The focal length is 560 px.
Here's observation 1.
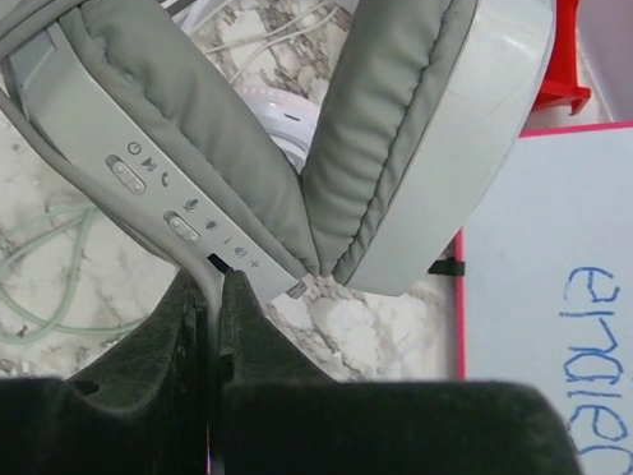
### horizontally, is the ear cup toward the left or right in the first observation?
Left.

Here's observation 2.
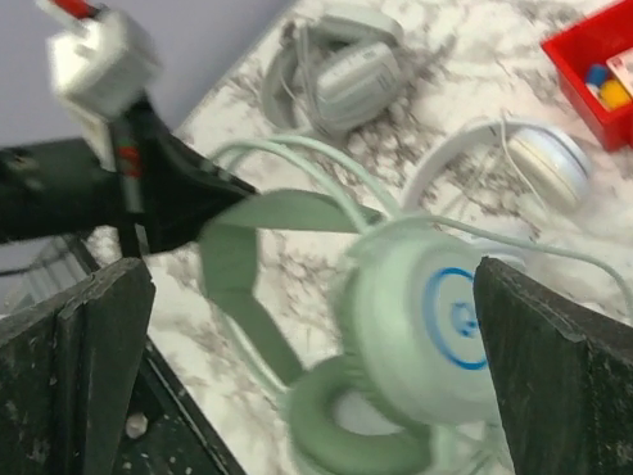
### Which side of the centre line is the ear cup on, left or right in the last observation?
Right.

